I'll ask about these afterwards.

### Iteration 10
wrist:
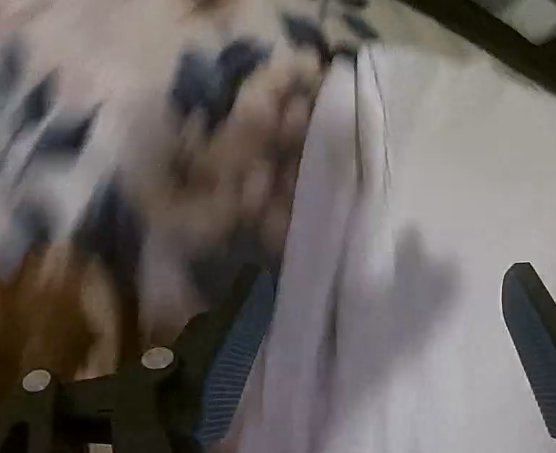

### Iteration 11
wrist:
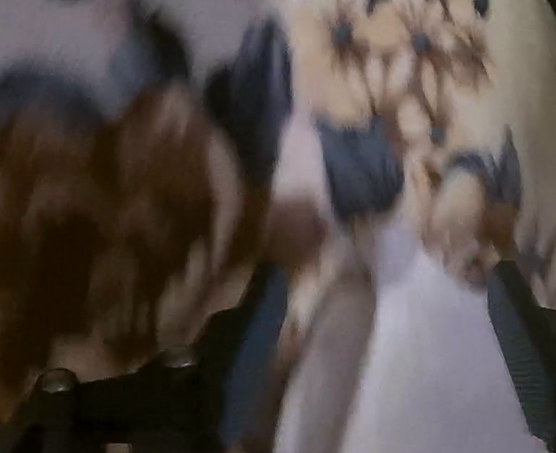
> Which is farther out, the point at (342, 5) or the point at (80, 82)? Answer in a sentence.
The point at (342, 5) is the farther one.
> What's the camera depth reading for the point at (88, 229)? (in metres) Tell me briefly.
Around 0.109m.
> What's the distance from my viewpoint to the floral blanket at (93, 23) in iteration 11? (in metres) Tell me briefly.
Estimated at 0.098m.
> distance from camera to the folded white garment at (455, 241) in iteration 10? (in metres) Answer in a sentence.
The camera is 0.198m from the folded white garment at (455, 241) in iteration 10.
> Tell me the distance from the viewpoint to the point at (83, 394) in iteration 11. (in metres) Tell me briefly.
Roughly 0.084m from the viewpoint.
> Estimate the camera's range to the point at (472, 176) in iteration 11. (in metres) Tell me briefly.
Roughly 0.200m.
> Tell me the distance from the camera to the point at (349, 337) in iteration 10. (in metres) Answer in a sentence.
It's 0.174m away.
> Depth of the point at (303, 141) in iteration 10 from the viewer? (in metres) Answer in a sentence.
It's about 0.177m away.
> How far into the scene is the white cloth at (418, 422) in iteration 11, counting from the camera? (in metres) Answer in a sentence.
The white cloth at (418, 422) in iteration 11 sits about 0.217m away.
